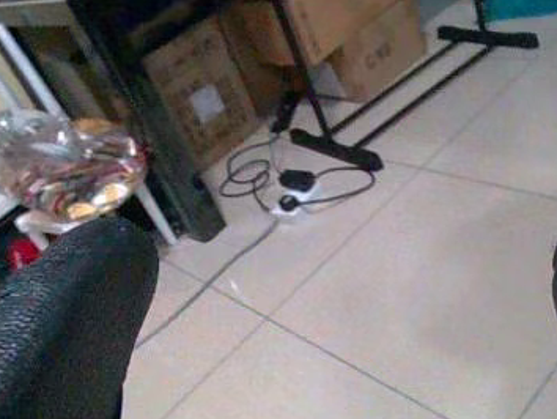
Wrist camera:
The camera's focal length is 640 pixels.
nearer the camera? point (368,199) or point (79,7)
A) point (368,199) B) point (79,7)
Answer:
B)
Tell me the distance between the camera and point (346,367).
A) 0.28 m B) 2.42 m C) 0.57 m D) 1.18 m
Answer:
D)
Find out if point (279,328) is farther than 0.6 m from the camera
A) No B) Yes
Answer:
B)
If you measured from the camera, how much farther would point (62,208) be than point (24,323)?
A) 0.66 m B) 1.38 m
Answer:
B)
In three-dimensional space, how far apart are point (368,199) and point (24,323)?
A) 0.16 m B) 0.34 m C) 1.49 m D) 0.71 m
Answer:
C)
What's the camera depth reading for point (302,192)?
A) 3.42 m B) 0.74 m C) 1.59 m
Answer:
C)
